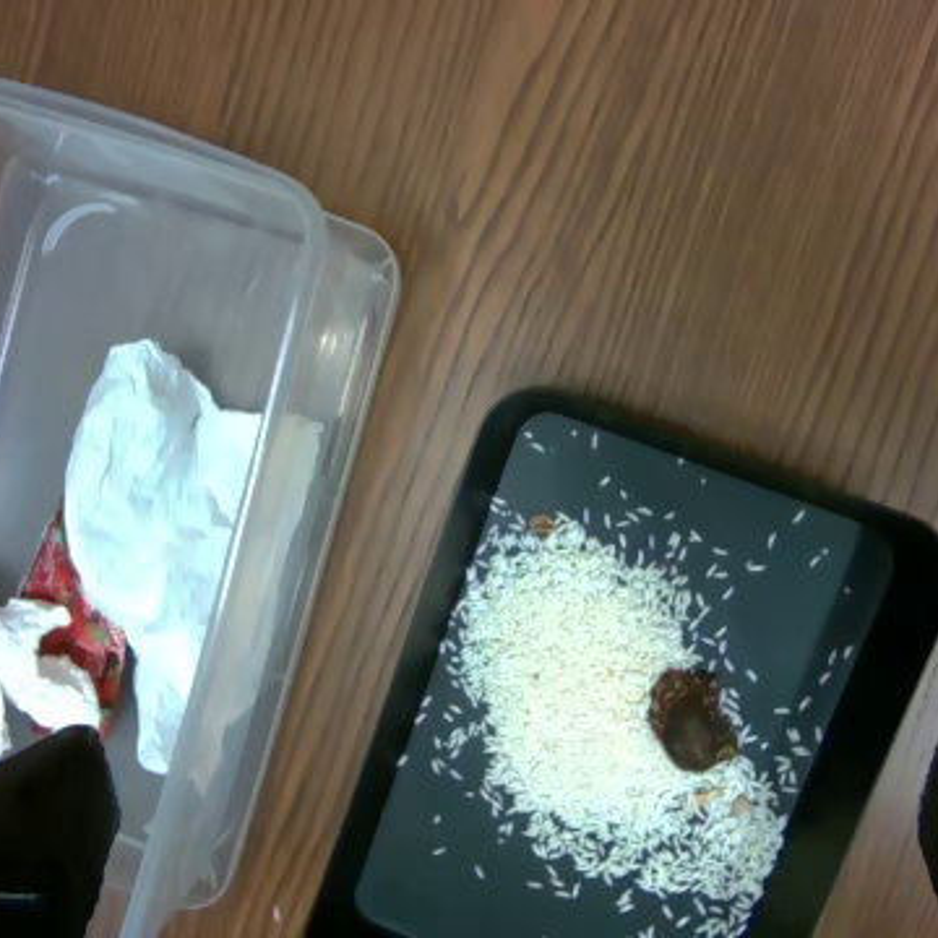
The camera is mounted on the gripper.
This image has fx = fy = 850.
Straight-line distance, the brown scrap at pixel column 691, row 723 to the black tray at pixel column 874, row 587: 0.09 metres.
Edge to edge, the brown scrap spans 0.03 metres.
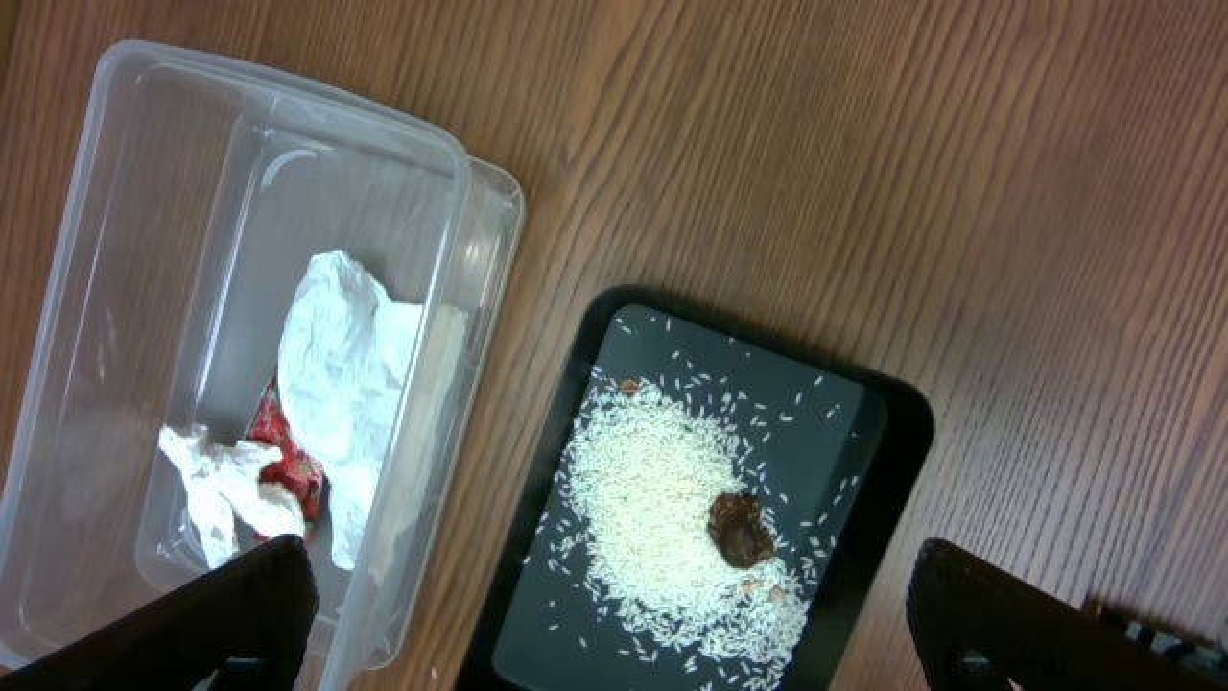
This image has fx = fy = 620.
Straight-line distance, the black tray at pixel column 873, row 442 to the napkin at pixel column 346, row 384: 0.30 metres.
